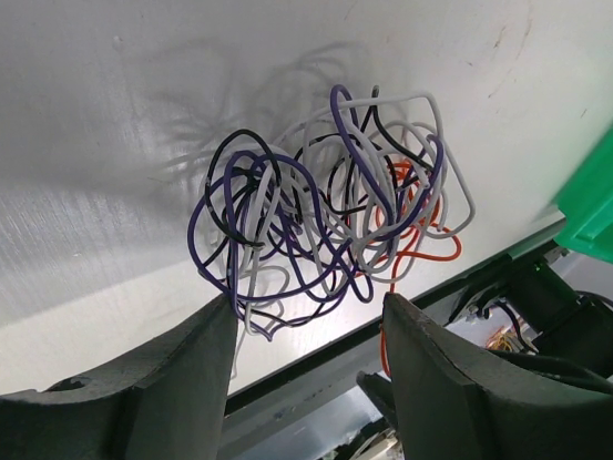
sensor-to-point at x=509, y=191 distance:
29.8 cm
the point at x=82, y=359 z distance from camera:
17.2 cm
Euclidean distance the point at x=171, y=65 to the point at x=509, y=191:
26.0 cm
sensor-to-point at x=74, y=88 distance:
9.6 cm
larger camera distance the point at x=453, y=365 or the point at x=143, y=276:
the point at x=143, y=276
